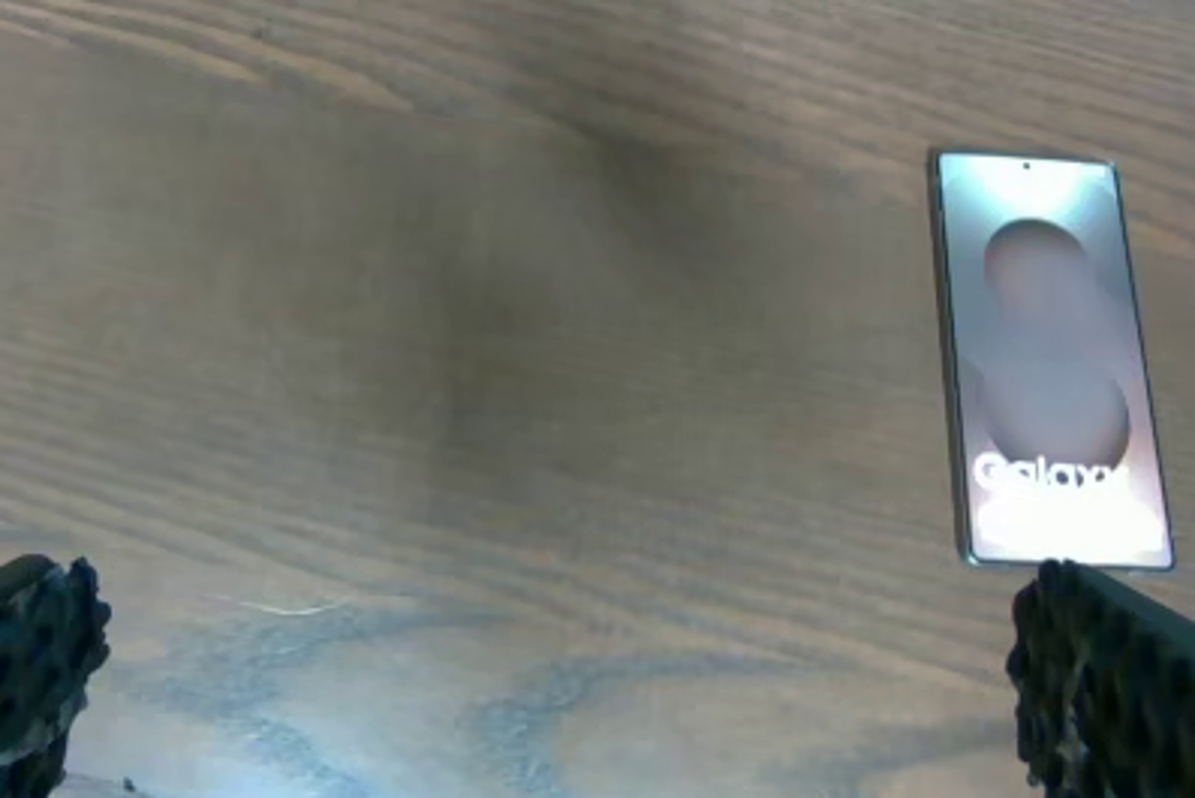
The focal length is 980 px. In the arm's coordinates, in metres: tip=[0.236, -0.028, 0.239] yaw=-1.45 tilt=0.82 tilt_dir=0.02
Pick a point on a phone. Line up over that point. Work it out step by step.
Phone: at (1049, 395)
Spot straight below the gripper: (474, 636)
Error right in the image ≈ 0.216 m
Error up in the image ≈ 0.087 m
Image right, in the arm's axes = (cos(yaw), sin(yaw)) = (cos(-1.45), sin(-1.45)) = (0.121, -0.993)
Image up, in the arm's axes = (-sin(yaw), cos(yaw)) = (0.993, 0.121)
Move = error right * image right + error up * image up = 0.216 * (0.121, -0.993) + 0.087 * (0.993, 0.121) = (0.113, -0.204) m
Goal = tip + move = (0.236, -0.028) + (0.113, -0.204) = (0.349, -0.232) m
Length of the move = sqrt(0.113^2 + (-0.204)^2) = 0.233 m
Lined up before moving (within 0.02 m)? 0.233 >= 0.02, so no
